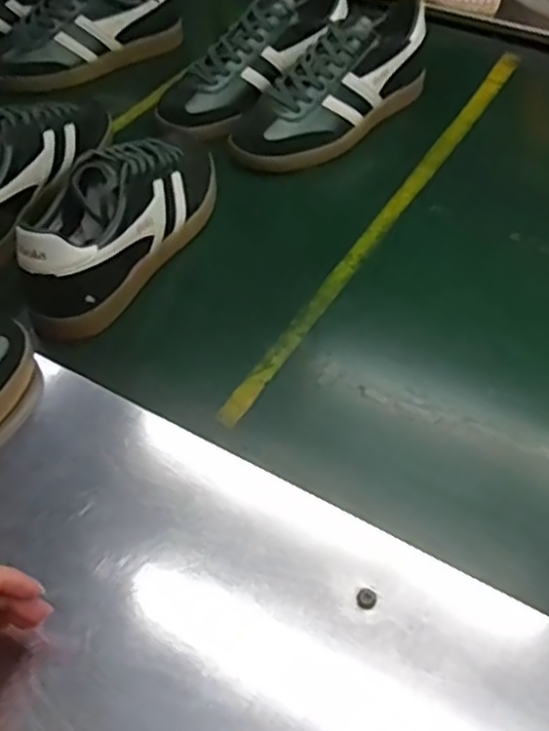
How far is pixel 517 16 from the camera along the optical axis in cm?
98.3

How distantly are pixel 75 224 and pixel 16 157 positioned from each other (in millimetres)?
87

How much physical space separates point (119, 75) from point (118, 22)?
6.3 cm

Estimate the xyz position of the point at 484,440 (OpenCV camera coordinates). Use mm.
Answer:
(164, 59, 539)

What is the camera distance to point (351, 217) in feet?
2.747

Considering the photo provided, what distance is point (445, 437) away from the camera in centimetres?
54.1

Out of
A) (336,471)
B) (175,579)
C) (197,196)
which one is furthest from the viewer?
(197,196)

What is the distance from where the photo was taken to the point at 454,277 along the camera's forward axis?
66.6 centimetres

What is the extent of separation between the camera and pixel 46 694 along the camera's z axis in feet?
1.267

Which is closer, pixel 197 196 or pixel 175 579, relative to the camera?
pixel 175 579

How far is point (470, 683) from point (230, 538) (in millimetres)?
169

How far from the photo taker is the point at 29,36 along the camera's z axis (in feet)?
2.771

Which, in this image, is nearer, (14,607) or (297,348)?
(14,607)

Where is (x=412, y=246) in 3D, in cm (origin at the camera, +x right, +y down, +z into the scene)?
(13.4, -11.6, 67.3)

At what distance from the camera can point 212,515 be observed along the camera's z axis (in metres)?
0.459

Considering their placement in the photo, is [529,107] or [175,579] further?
[529,107]

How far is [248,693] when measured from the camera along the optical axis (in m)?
0.388

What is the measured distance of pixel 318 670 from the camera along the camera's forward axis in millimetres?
399

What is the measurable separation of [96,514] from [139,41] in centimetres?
68.3

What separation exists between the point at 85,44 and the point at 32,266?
46.5 cm

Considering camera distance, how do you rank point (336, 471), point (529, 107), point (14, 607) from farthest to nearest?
point (529, 107), point (336, 471), point (14, 607)

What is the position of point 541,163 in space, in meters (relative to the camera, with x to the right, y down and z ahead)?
(0.458, -0.346, 1.197)

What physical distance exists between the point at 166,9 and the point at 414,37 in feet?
1.067
